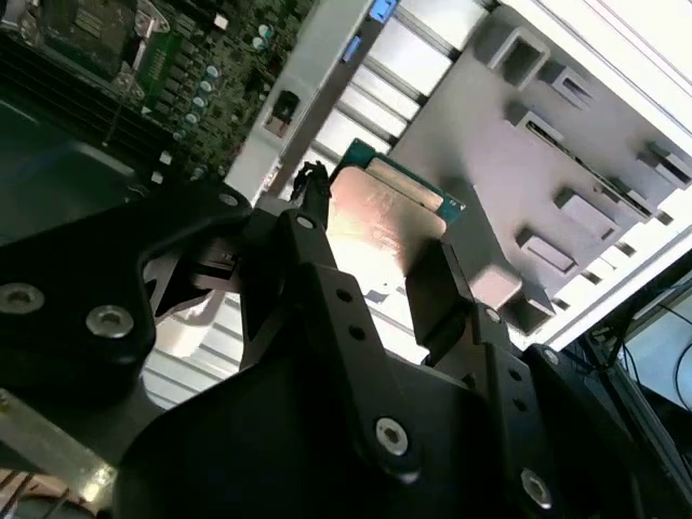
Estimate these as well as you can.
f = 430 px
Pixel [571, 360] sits 1.198 meters from the camera.
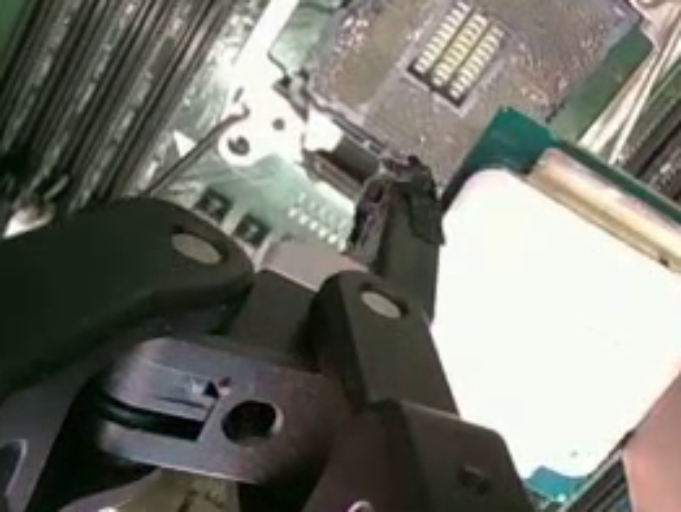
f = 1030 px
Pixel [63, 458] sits 0.106 meters from the camera.
